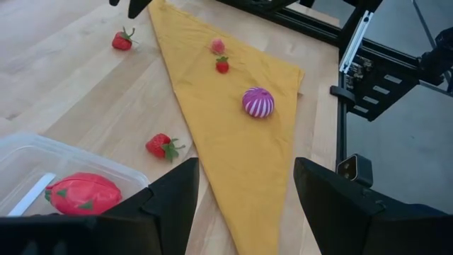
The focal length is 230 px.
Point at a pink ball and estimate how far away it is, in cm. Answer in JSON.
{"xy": [258, 103], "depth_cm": 37.8}
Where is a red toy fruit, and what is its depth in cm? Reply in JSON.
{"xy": [83, 195], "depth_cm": 23.0}
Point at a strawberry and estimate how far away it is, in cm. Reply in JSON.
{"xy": [161, 148], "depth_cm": 30.7}
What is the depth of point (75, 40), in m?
0.43
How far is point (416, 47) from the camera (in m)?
2.56
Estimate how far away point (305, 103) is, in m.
0.46
